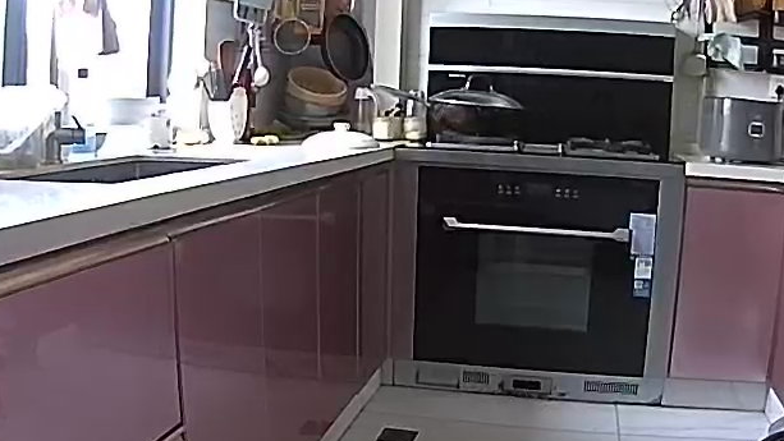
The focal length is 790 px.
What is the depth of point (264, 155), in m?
2.06
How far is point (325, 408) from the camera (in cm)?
203.6
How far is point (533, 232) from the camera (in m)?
2.54
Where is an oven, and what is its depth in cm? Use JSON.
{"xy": [548, 265], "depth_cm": 254.9}
